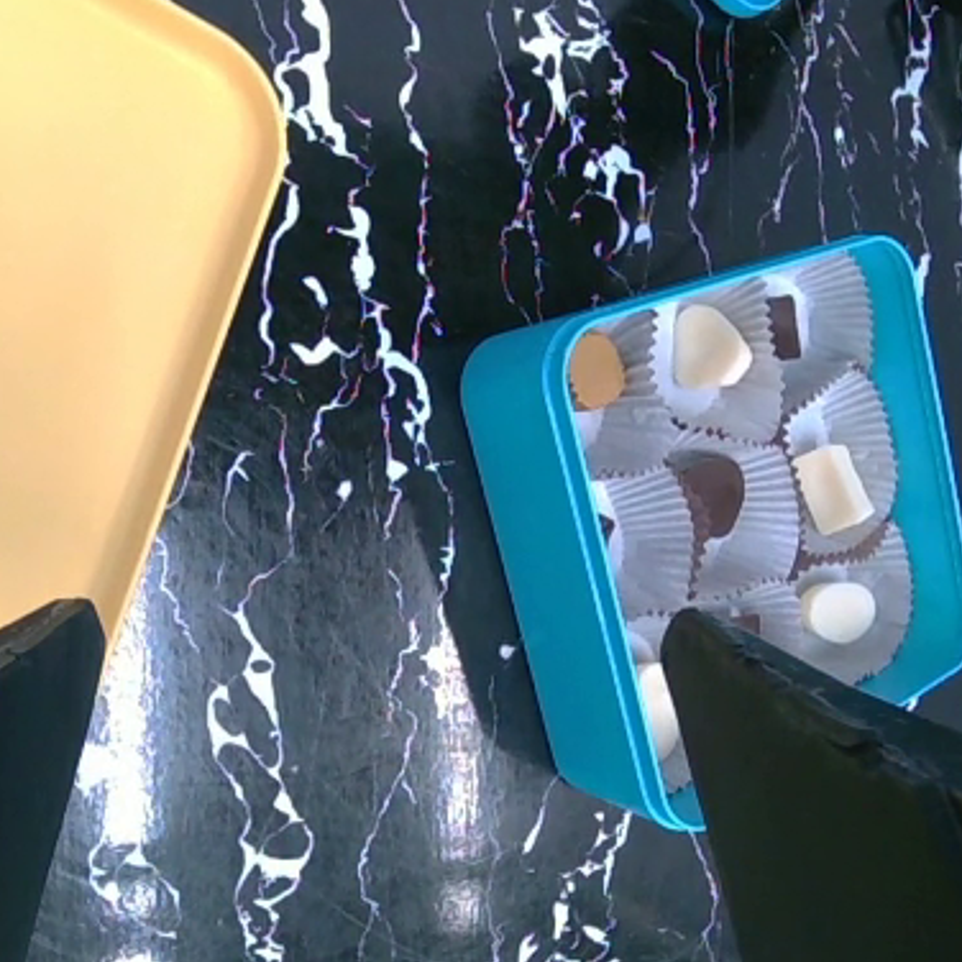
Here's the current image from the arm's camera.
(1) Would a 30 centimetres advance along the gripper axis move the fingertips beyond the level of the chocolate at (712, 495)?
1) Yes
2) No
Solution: 1
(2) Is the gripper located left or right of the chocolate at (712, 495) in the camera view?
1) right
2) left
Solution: 2
